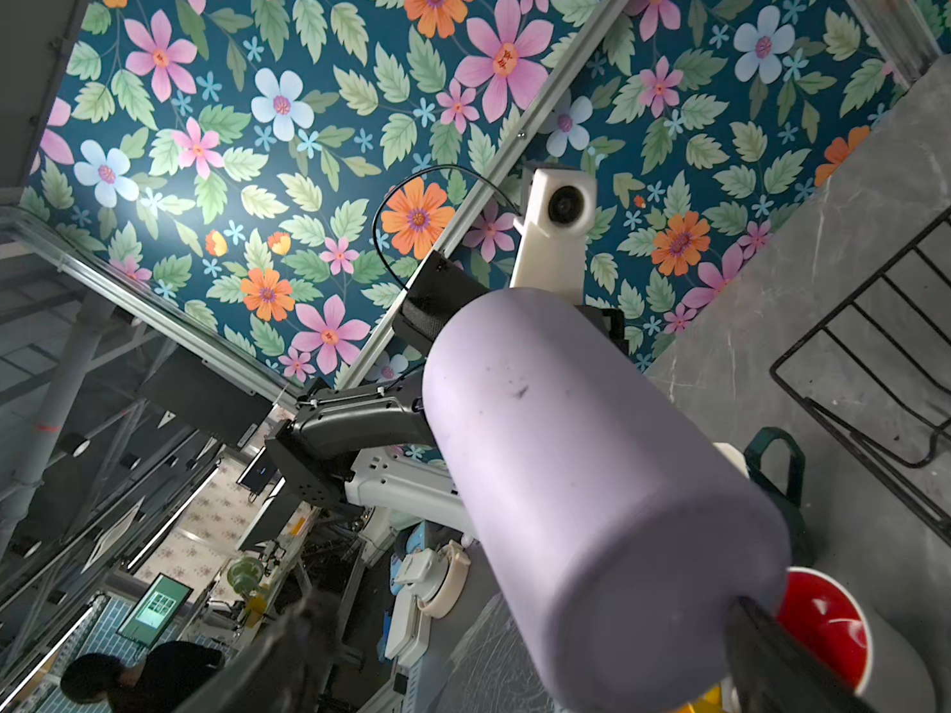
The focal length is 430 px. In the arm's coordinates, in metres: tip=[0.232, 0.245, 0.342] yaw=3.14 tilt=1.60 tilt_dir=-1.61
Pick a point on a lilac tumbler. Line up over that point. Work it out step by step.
Lilac tumbler: at (627, 533)
Where the gripper would land: (516, 616)
Error right in the image ≈ 0.033 m
Error up in the image ≈ -0.004 m
Image right, in the arm's axes = (cos(yaw), sin(yaw)) = (cos(3.14), sin(3.14)) = (-1.000, 0.002)
Image up, in the arm's axes = (-sin(yaw), cos(yaw)) = (-0.002, -1.000)
Move = error right × image right + error up × image up = 0.033 × (-1.000, 0.002) + (-0.004) × (-0.002, -1.000) = (-0.033, 0.004) m
New position = tip + move = (0.232, 0.245) + (-0.033, 0.004) = (0.199, 0.249) m
Distance to move = √((-0.033)² + 0.004²) = 0.033 m
Lined up to begin with (within 0.02 m)? 0.033 ≥ 0.02, so no
